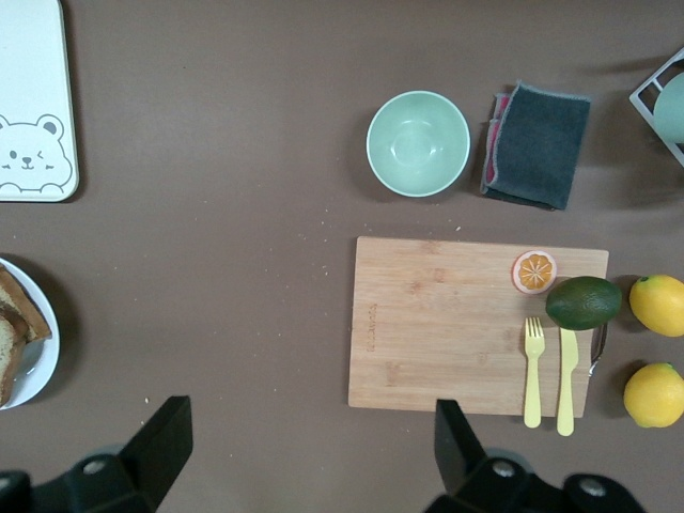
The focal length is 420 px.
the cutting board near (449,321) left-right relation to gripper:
Right
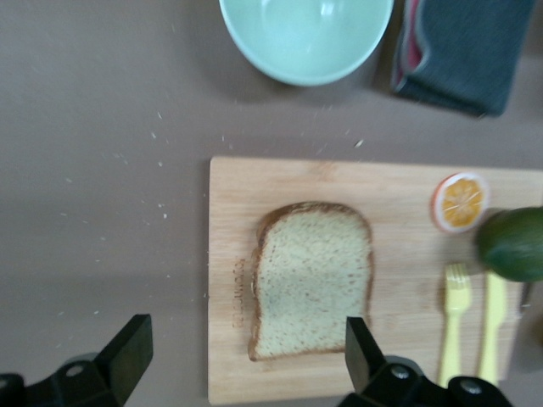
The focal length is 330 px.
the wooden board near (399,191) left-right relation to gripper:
Right
